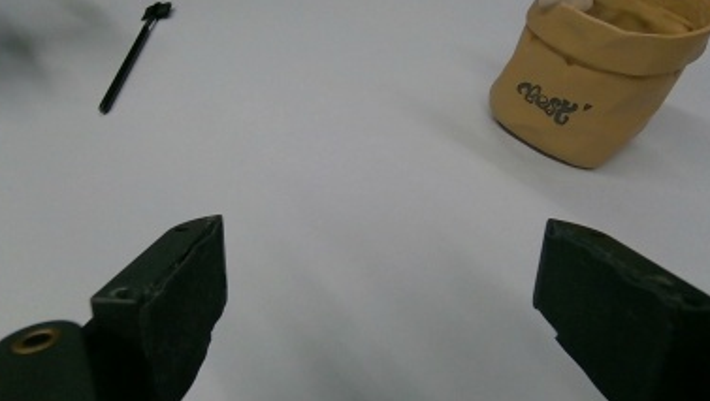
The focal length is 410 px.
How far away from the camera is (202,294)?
8.1 cm

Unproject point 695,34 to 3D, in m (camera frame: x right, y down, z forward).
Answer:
(0.139, -0.068, 0.172)

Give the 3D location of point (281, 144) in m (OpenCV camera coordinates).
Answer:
(-0.044, -0.034, 0.245)

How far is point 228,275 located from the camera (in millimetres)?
185

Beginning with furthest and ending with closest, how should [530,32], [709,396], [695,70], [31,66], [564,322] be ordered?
[31,66]
[695,70]
[530,32]
[564,322]
[709,396]

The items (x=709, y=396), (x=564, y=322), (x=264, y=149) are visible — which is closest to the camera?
(x=709, y=396)

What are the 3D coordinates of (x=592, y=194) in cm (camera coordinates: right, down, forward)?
(12.1, -0.3, 21.2)

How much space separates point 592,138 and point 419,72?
4.93 inches

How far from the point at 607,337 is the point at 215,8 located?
40.3 centimetres

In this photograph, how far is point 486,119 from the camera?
255 millimetres

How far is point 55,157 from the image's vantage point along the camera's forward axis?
0.800 ft

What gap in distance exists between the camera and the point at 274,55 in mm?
315

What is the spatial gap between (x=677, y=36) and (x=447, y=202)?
11.5cm

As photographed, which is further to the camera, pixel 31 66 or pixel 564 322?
pixel 31 66

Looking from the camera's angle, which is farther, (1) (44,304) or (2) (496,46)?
(2) (496,46)

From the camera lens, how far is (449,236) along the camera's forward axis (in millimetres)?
196

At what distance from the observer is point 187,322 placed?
75 millimetres

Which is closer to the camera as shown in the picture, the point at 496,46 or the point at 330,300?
the point at 330,300

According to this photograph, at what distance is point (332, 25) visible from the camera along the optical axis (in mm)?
345

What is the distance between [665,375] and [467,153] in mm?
178

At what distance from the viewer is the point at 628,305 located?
0.073 metres

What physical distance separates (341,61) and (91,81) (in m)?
0.189

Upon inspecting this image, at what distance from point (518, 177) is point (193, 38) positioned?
0.924ft
